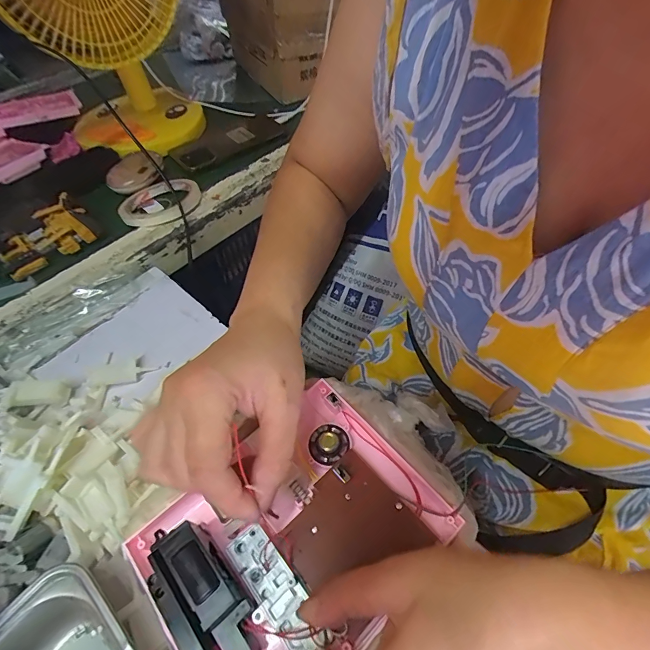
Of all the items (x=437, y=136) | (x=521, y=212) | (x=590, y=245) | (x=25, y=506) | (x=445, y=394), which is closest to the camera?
(x=590, y=245)

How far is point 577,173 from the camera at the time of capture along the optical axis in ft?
0.589

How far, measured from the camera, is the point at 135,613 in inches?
9.38

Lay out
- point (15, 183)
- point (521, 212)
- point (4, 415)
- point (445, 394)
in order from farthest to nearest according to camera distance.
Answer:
point (15, 183)
point (445, 394)
point (4, 415)
point (521, 212)

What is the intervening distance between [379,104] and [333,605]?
0.970 ft

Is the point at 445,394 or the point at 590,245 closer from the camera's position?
the point at 590,245

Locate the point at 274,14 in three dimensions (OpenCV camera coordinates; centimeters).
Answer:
(-7.2, -44.5, 55.0)

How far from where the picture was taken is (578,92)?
0.535ft

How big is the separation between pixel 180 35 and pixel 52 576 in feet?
3.185

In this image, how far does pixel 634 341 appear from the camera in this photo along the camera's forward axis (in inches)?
6.52

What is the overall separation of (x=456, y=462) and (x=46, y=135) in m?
0.769

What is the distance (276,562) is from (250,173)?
452 mm

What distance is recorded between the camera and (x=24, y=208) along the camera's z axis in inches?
20.80

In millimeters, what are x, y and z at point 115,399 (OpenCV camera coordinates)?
(-183, 65, 335)

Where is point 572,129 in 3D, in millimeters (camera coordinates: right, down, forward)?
(111, -87, 172)

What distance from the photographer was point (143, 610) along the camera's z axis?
23.9 cm

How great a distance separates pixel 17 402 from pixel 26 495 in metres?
0.093

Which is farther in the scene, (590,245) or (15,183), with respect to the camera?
(15,183)

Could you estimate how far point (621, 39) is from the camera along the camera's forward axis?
0.145 meters

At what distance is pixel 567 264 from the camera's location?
17.4 centimetres

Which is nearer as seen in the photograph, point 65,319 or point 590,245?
point 590,245

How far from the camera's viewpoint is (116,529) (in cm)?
25.3

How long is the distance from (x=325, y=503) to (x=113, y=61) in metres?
0.580
